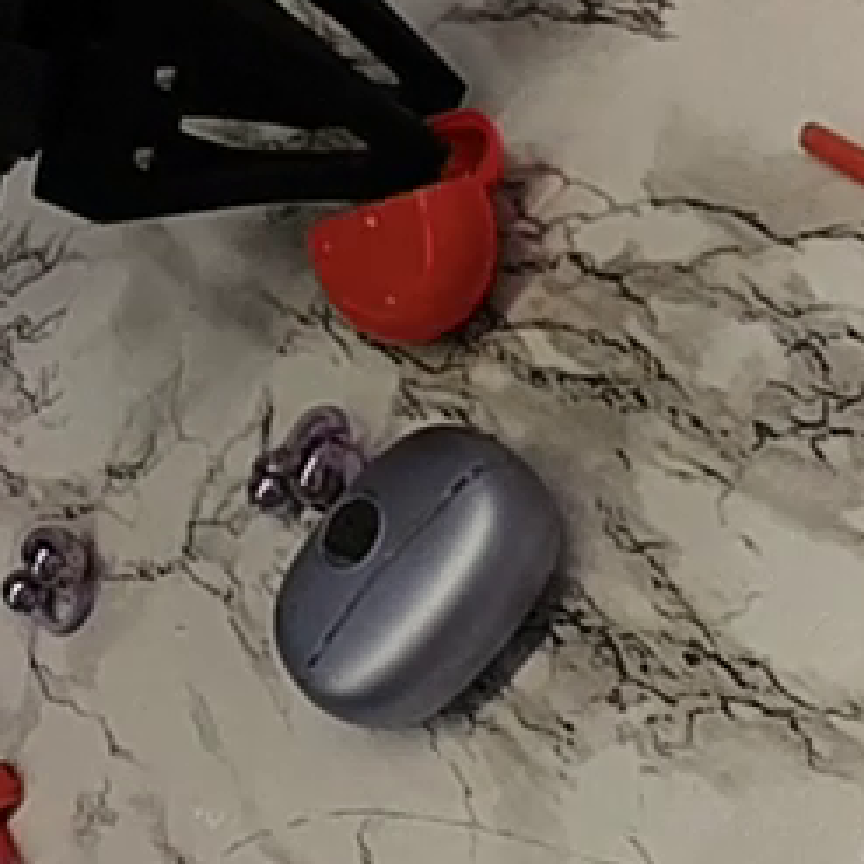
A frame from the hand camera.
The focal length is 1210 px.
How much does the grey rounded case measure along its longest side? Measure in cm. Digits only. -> 6.1
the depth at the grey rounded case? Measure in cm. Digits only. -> 21.7
